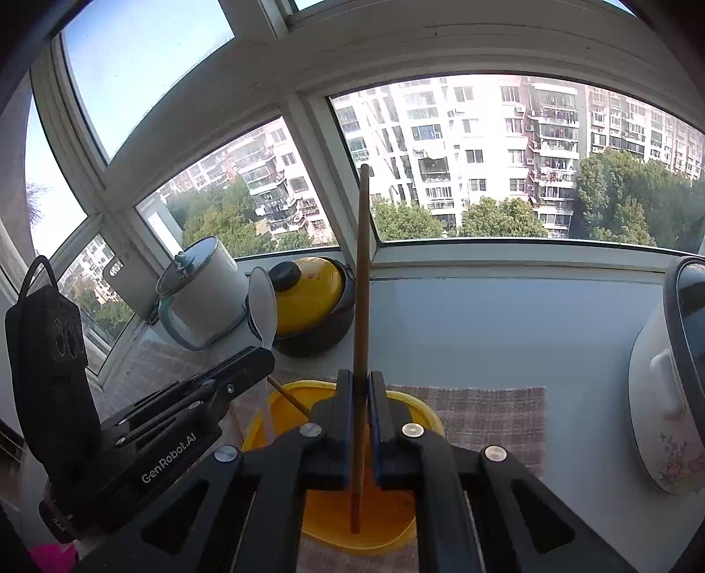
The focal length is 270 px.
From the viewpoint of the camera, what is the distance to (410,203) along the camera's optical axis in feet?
1.367

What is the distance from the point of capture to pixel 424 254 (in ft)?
1.492

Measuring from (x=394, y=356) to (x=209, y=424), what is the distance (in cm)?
29.2

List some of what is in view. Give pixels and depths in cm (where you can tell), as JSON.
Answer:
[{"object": "floral cooker", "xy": [670, 388]}, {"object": "yellow tub", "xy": [423, 410], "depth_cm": 16.7}, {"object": "chopstick", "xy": [289, 397], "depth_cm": 20.5}]

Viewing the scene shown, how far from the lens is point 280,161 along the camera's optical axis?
1.338ft

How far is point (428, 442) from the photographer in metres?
0.069

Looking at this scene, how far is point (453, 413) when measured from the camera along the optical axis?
28.2 cm

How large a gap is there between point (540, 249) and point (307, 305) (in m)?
0.388

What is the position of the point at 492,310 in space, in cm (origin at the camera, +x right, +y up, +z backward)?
(20.2, -0.4, -36.2)

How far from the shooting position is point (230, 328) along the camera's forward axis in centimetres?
50.3

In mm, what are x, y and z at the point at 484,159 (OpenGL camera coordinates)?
(187, 214, -318)

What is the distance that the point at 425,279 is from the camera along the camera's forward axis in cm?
44.4

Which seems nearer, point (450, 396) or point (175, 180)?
point (450, 396)

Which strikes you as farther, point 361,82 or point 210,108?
point 210,108

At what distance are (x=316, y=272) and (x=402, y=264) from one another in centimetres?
16.5

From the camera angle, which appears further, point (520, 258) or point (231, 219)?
point (231, 219)

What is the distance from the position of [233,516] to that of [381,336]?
0.353m

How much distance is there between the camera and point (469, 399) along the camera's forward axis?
0.939 feet
